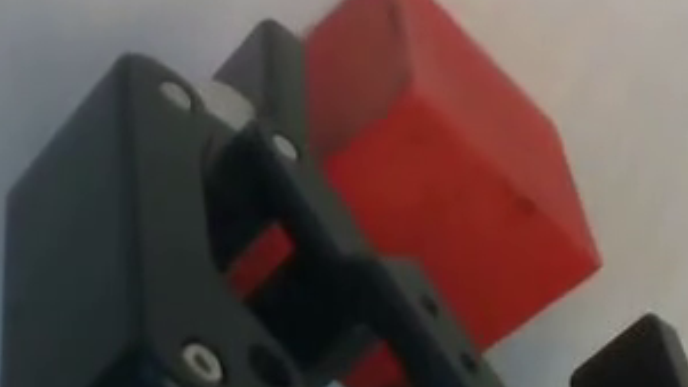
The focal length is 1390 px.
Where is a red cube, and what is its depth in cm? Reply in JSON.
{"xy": [452, 172], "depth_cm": 21.9}
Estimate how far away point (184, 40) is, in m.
0.261
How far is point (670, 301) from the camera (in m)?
0.301
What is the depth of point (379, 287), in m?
0.175
